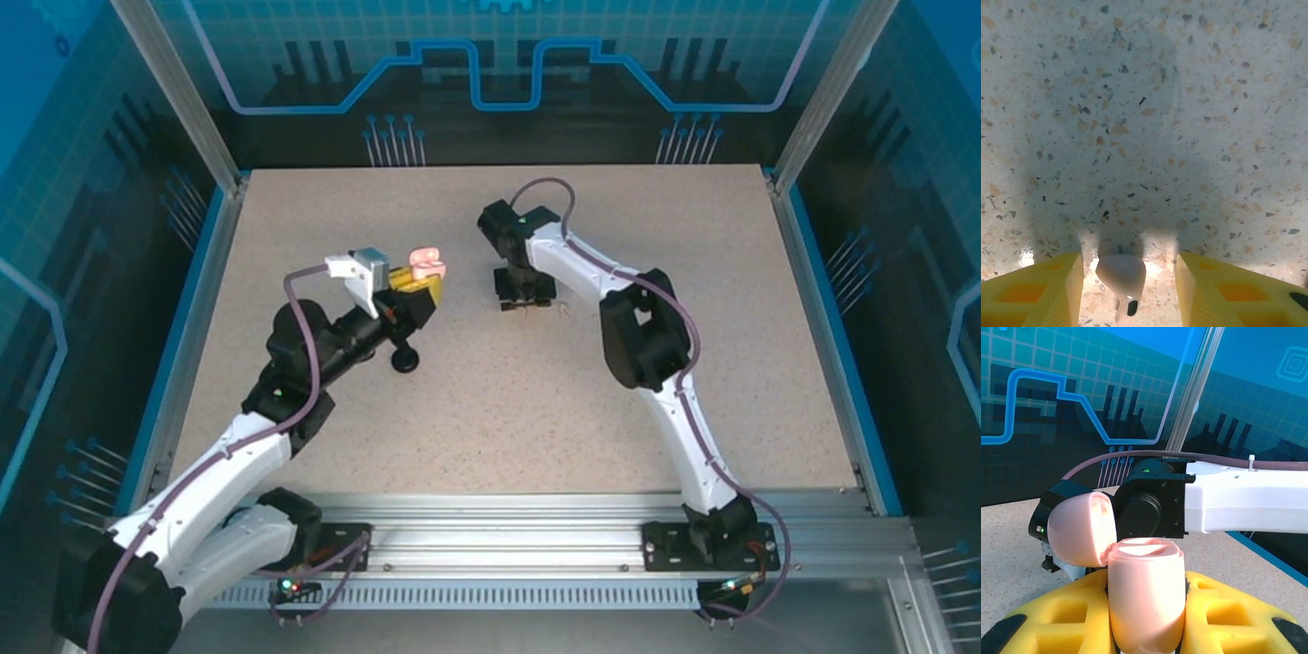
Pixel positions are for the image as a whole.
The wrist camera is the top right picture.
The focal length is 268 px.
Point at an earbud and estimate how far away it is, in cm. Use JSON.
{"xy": [1120, 271], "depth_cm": 8.4}
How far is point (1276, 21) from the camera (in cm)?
7.1
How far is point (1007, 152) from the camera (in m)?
0.081
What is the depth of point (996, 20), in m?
0.070
